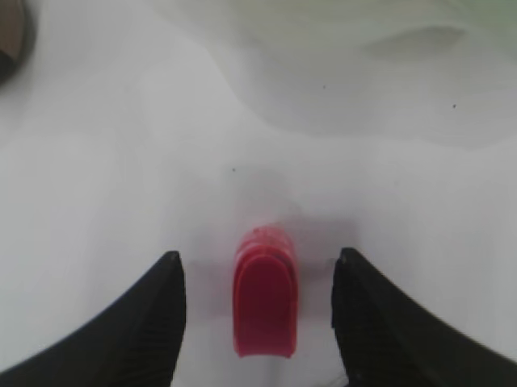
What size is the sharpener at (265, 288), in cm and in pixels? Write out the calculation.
True span ≈ 4.2 cm
Endpoints: (265, 226), (265, 355)
Apparent span = 355 - 226 = 129 px
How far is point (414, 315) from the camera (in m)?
0.08
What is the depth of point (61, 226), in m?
0.15
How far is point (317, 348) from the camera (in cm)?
14.6
